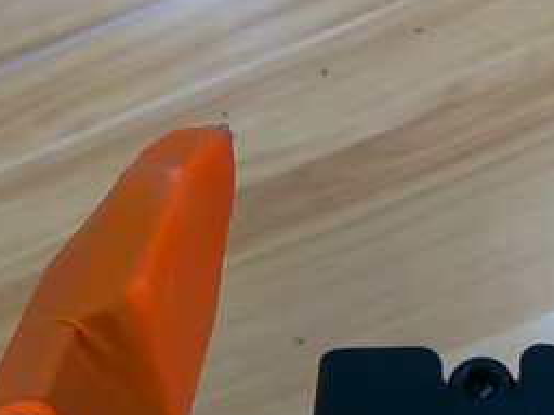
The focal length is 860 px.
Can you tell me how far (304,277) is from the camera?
1.758 feet

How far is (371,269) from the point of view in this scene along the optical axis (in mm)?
524

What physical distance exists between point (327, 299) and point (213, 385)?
86 millimetres

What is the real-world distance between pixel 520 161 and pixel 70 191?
0.29m

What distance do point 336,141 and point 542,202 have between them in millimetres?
134

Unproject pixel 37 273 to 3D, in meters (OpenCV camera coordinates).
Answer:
(-0.149, 0.040, 0.588)

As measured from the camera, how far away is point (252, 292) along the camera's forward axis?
21.44 inches

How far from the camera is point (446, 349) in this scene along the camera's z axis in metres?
0.50

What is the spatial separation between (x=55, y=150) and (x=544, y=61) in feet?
1.07

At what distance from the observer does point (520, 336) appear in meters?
0.49

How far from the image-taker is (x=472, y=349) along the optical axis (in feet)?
1.64

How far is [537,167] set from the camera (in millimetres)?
500

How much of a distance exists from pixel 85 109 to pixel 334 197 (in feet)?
0.60

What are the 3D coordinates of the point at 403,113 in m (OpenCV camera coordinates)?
(0.079, -0.059, 0.530)

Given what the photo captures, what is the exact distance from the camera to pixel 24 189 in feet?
1.97

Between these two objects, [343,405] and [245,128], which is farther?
[245,128]

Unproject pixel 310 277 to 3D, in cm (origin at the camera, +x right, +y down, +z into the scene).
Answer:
(2.2, 4.2, 53.5)

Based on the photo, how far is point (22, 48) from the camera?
617 millimetres

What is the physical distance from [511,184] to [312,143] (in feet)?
0.42
